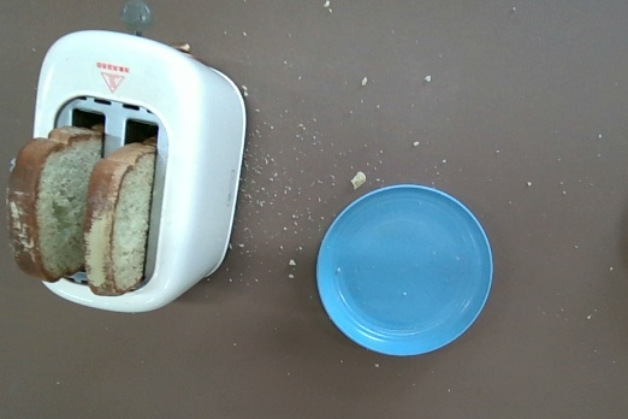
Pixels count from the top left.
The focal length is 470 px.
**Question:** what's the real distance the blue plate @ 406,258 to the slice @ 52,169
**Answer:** Around 35.4 cm.

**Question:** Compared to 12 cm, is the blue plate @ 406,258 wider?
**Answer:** Yes.

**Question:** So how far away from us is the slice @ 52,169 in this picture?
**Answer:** 31.0 cm.

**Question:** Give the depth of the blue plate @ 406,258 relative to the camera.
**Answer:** The camera is 53.8 cm from the blue plate @ 406,258.

